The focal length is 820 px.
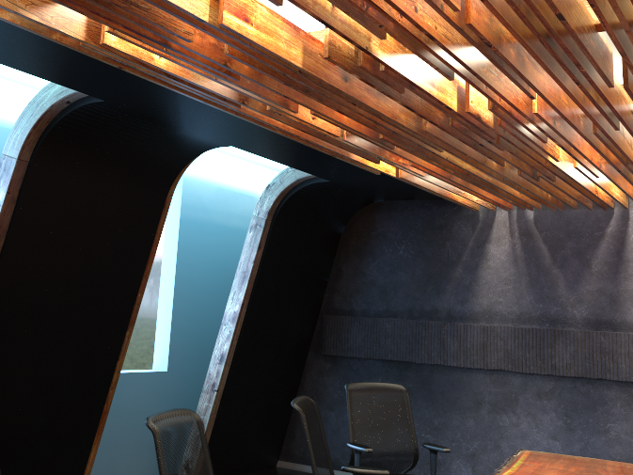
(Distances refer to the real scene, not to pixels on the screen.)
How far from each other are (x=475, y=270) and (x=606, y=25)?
5.90 m

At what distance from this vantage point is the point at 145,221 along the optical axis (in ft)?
22.6

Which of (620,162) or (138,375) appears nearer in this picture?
(620,162)

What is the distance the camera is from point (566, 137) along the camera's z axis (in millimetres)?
5450

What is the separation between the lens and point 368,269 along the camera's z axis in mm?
9718

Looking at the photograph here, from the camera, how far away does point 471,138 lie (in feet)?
18.1

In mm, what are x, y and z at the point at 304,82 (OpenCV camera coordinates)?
(-63, -834, 4398)

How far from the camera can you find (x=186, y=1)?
3.35m

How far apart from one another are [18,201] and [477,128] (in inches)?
125

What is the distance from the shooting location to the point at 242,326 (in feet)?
28.3

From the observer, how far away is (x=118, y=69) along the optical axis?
4649 mm

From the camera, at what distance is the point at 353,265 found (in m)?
9.81

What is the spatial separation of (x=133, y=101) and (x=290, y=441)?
5.68 meters

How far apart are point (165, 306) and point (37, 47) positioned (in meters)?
5.11

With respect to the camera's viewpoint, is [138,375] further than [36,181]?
Yes

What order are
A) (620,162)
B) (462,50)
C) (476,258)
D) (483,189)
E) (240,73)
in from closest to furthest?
(462,50), (240,73), (620,162), (483,189), (476,258)

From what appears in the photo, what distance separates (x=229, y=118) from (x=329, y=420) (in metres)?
4.97

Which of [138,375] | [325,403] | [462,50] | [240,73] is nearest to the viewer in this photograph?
[462,50]

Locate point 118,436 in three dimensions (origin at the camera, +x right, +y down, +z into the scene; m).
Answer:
(-1.95, 1.93, 8.33)

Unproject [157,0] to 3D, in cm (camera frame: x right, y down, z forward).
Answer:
(-66, -98, 330)

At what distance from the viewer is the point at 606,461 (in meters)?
6.44

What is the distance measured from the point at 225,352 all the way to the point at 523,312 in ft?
10.1

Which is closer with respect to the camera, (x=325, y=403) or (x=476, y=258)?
(x=476, y=258)
